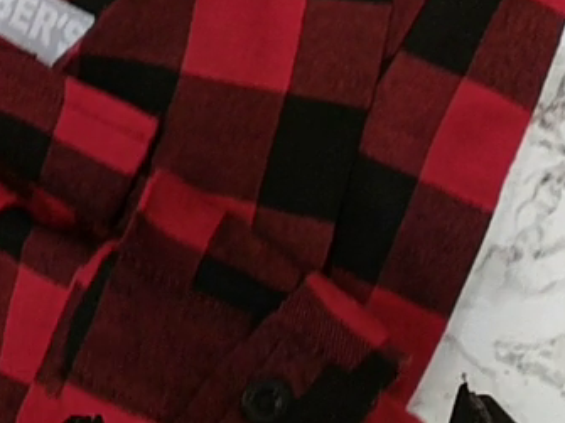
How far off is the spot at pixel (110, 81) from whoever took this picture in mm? 199 mm.
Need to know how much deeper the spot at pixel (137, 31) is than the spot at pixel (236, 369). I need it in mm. 58 mm.
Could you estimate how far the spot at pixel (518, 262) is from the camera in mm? 188 mm.
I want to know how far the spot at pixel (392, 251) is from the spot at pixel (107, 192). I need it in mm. 97 mm.
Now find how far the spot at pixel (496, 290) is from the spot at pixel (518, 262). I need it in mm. 12 mm.
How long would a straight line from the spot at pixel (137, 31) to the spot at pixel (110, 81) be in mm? 21 mm.
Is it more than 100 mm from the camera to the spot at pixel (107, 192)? Yes.
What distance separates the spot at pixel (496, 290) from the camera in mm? 190 mm.
